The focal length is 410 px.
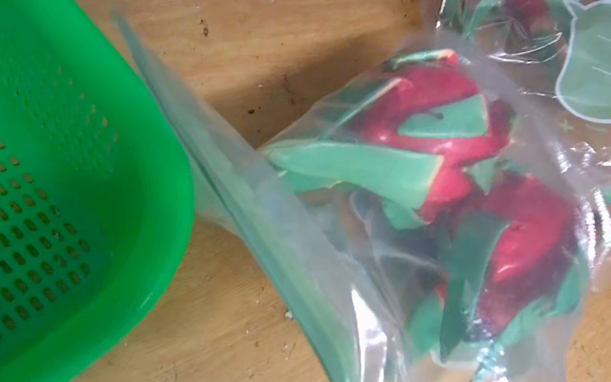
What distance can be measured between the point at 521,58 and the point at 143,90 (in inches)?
11.62

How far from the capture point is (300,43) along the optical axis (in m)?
0.338

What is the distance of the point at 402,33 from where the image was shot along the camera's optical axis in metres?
0.378

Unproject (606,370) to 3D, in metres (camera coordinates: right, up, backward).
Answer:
(0.258, -0.144, -0.314)

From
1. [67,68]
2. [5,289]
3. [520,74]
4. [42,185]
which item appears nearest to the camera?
[67,68]

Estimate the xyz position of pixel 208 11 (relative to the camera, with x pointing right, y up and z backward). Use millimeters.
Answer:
(-70, 125, -324)

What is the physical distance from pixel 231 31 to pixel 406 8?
0.574ft

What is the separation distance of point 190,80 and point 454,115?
0.180 meters

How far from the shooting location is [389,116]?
0.231 meters

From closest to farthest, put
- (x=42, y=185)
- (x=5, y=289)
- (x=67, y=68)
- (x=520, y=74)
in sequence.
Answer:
(x=67, y=68)
(x=5, y=289)
(x=42, y=185)
(x=520, y=74)

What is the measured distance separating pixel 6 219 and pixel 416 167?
220 mm

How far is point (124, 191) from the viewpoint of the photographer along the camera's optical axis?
0.644 feet

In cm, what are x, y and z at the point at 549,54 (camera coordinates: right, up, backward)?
(20.4, 10.6, -32.7)

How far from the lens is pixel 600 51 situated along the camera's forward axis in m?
0.331

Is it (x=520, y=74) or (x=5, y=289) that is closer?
(x=5, y=289)

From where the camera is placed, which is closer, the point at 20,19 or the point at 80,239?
the point at 20,19

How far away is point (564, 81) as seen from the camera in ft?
1.078

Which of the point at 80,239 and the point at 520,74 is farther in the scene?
the point at 520,74

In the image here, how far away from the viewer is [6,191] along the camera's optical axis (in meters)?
0.236

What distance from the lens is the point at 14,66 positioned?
220 mm

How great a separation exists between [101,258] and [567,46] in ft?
1.224

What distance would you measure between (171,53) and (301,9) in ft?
0.379

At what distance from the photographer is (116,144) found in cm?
18.3
